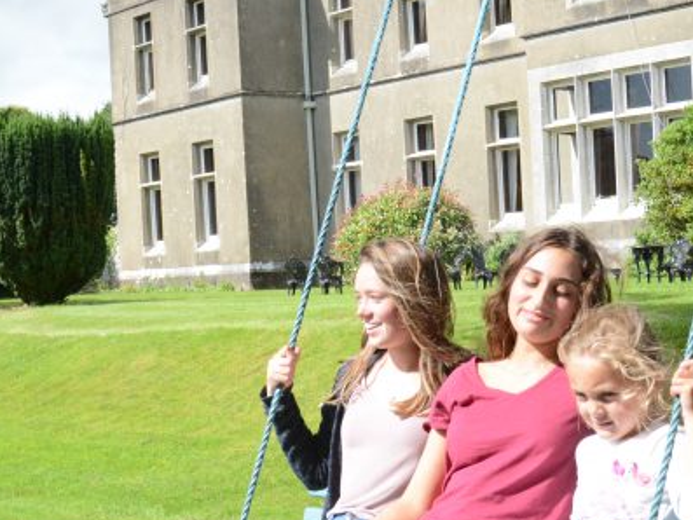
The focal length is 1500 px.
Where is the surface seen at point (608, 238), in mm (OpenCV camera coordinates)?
(4481, -369, 25924)

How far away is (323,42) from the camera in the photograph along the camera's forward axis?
3336 cm

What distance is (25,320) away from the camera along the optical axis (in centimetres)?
2496

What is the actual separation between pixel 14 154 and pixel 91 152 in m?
1.77

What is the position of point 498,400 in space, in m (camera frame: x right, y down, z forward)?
(0.41, 0.38, 4.11)

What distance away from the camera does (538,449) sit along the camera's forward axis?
398cm

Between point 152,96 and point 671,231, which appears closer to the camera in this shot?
point 671,231

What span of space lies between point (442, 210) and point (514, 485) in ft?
76.3

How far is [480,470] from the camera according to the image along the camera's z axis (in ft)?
13.3

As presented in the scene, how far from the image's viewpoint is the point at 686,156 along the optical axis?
23.0 metres

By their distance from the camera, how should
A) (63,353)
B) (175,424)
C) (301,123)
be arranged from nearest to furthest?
1. (175,424)
2. (63,353)
3. (301,123)

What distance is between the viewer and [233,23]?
1280 inches

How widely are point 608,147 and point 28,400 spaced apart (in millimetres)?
12240

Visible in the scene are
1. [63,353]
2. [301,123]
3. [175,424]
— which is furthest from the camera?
[301,123]

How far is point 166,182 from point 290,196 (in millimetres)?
3528

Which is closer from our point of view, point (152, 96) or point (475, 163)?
point (475, 163)

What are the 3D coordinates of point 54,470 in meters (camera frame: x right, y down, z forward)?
(-2.62, 1.89, 13.38)

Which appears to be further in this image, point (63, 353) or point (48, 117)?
point (48, 117)

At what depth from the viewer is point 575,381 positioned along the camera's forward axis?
12.8ft

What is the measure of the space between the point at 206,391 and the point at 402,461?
39.4 feet

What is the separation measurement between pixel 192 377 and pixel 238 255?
16.2 m

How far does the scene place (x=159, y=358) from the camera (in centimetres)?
1828

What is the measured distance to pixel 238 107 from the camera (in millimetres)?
32705
